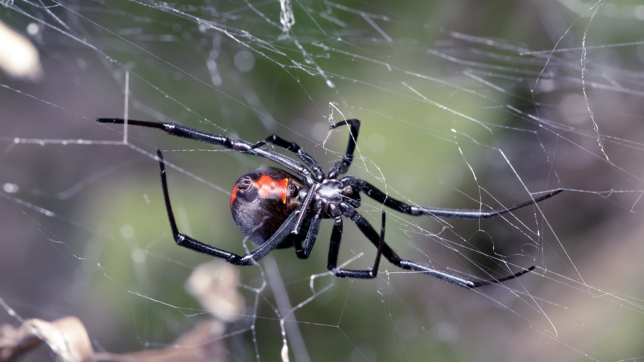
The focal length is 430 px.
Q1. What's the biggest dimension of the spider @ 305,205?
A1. 3.7 cm or so.

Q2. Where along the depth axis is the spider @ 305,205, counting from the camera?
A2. Approximately 3.3 cm.

